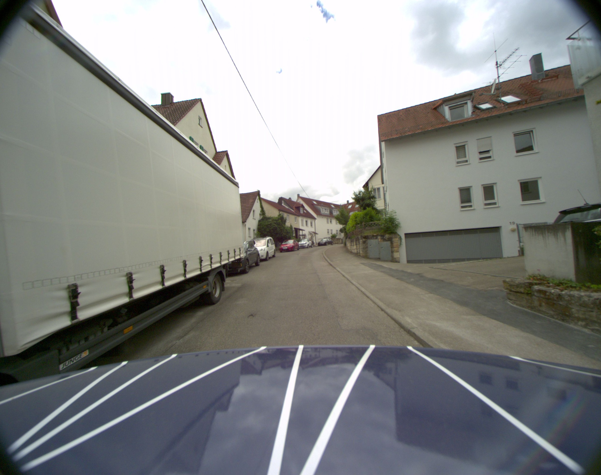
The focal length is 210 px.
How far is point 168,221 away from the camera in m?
3.36

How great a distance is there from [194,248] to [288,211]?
33.0m

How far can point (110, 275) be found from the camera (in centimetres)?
225

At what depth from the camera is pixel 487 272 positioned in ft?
22.0

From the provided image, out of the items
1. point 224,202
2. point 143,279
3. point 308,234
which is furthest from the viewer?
point 308,234

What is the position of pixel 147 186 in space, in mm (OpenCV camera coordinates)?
(-2145, -744, 2936)

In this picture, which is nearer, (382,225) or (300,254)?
(382,225)

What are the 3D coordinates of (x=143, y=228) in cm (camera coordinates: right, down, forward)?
(-209, -15, 278)

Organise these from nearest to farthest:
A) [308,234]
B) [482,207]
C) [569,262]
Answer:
1. [569,262]
2. [482,207]
3. [308,234]

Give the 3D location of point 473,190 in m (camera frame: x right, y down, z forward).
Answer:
(10.13, -2.92, 12.42)

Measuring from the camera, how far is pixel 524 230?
1154 cm

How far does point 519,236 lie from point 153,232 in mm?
16384

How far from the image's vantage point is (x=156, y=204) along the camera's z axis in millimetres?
3089

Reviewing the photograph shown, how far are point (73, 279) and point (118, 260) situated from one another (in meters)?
0.49

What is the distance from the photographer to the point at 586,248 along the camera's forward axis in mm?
3202

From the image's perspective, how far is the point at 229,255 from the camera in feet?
20.0

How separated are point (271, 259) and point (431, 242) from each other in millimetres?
11231

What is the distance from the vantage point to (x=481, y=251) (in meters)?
12.3

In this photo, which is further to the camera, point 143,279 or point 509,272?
point 509,272

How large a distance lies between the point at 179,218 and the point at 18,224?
2117mm

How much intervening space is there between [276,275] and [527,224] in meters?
13.7

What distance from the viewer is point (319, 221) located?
5104cm

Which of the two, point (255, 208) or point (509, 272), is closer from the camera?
point (509, 272)
